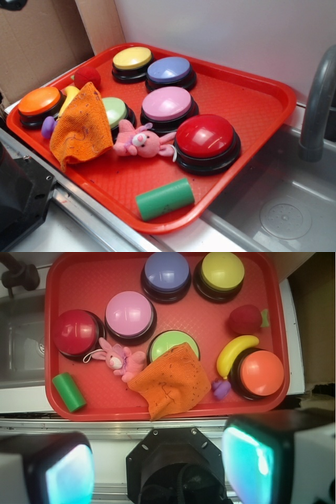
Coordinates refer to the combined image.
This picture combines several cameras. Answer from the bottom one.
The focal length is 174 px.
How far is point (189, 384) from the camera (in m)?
0.24
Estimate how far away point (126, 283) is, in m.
0.29
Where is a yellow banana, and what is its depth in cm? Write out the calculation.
Position in the image: (234, 353)
Opposite edges: (218, 371), (250, 335)
Size in the image = √((250 − 218)² + (371 − 335)²) = 48 px
Real size ≈ 7.9 cm
Depth = focal length × real size ÷ size in the image = 174 × 7.9 ÷ 48 = 28.6 cm
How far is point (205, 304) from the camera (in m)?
0.29
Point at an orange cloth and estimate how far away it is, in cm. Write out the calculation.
Position in the image: (173, 381)
Opposite edges: (147, 402), (200, 364)
Size in the image = √((200 − 147)² + (402 − 364)²) = 65 px
Real size ≈ 9.7 cm
Depth = focal length × real size ÷ size in the image = 174 × 9.7 ÷ 65 = 26.0 cm
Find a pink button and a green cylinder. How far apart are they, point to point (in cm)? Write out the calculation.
Pink button: at (129, 314), depth ≈ 25.8 cm
Green cylinder: at (69, 392), depth ≈ 26.9 cm
Difference in the image plane ≈ 15.2 cm
Depth difference = 26.9 − 25.8 = 1.1 cm
Distance = √(difference in the image plane² + depth difference²) = √(15.2² + 1.1²) = 15.2 cm
